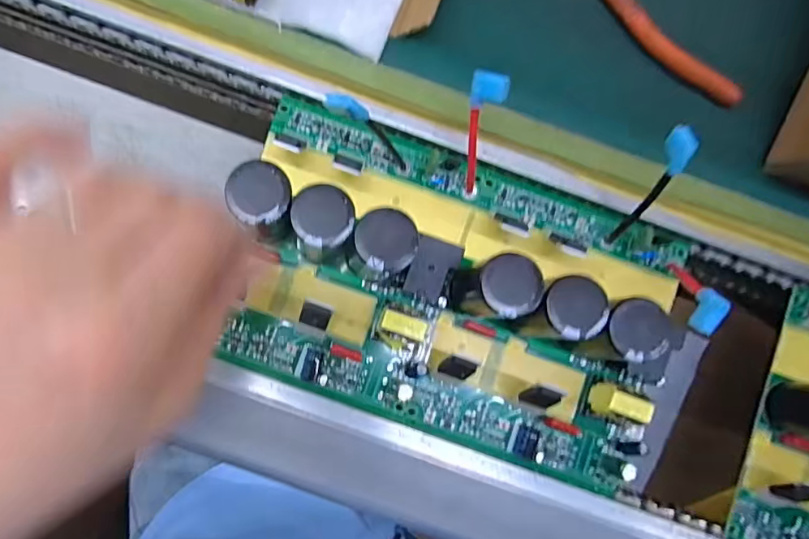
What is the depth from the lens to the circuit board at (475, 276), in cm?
24.7
